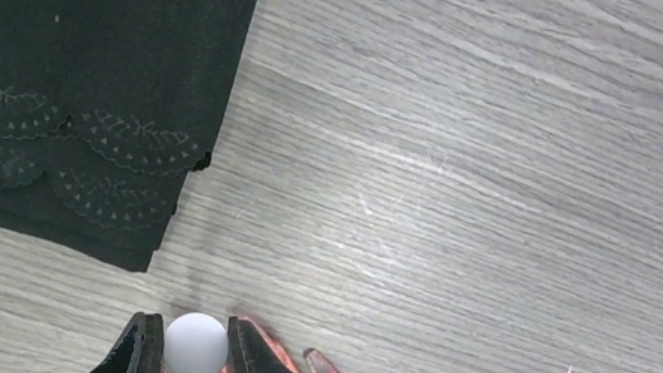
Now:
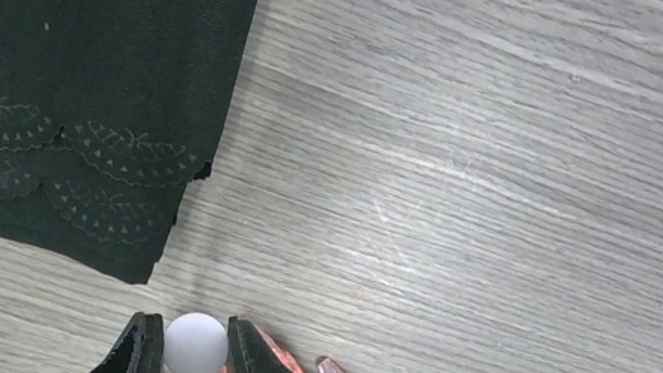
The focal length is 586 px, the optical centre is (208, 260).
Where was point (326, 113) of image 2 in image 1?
[315, 110]
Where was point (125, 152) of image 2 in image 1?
[131, 140]
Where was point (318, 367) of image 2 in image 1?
[306, 360]
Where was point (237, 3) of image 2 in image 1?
[238, 2]
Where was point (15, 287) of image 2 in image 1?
[9, 282]
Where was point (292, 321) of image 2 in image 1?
[281, 314]
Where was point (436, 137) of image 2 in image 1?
[415, 134]
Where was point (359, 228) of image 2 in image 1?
[344, 220]
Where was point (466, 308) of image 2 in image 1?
[443, 298]
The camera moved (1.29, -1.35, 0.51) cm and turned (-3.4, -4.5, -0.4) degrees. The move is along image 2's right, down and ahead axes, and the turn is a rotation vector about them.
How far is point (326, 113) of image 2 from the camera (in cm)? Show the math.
In image 1: (315, 110)
Lens distortion: small
Corrected for the turn = (315, 110) rotated by (3.4, 4.5, 0.4) degrees = (367, 70)
Shift in y = 70 - 113 = -43 px
Pixels from centre = 70 - 260 = -190 px
Depth = (focal length * move down - pixels from centre * move ahead) / shift = (586 * (-1.35) - (-190) * 0.51) / (-43) = (-791.1 - (-96.9)) / (-43) = -694.2 / (-43) = 16.1 cm
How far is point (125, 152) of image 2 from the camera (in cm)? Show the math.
In image 1: (131, 140)
Lens distortion: small
Corrected for the turn = (131, 140) rotated by (3.4, 4.5, 0.4) degrees = (178, 104)
Shift in x = 178 - 125 = 53 px
Pixels from centre = 178 - 208 = -30 px
Depth = (focal length * move right - pixels from centre * move ahead) / shift = (586 * 1.29 - (-30) * 0.51) / 53 = (755.94 - (-15.3)) / 53 = 771.24 / 53 = 14.6 cm
